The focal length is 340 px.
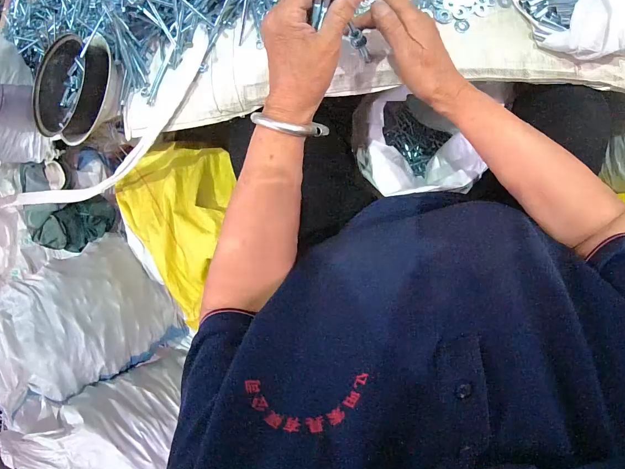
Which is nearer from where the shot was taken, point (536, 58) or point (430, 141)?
point (536, 58)

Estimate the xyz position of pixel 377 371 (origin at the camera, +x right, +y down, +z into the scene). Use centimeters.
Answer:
(4.1, 9.4, 21.6)

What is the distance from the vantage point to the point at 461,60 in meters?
0.34

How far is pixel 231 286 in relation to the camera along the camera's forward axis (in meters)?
0.32

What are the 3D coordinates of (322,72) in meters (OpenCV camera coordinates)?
(0.005, -0.132, 0.258)

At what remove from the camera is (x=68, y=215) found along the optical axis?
2.301 ft

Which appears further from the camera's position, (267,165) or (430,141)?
(430,141)

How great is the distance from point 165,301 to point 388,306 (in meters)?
0.63

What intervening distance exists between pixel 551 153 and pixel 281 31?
271 millimetres

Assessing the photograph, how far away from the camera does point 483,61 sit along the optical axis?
1.074ft

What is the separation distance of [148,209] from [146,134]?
170mm

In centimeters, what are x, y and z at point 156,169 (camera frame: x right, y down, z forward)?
(-32.1, -12.3, 63.4)

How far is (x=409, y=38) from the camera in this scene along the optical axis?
25.5 centimetres

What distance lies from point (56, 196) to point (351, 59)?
0.75 metres

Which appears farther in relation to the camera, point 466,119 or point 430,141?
point 430,141

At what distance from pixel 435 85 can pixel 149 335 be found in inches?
27.91

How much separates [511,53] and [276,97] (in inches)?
11.18

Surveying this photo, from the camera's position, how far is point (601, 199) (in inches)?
9.13

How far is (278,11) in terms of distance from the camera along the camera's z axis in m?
0.23

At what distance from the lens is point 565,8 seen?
246mm

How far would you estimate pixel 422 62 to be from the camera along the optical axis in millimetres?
264
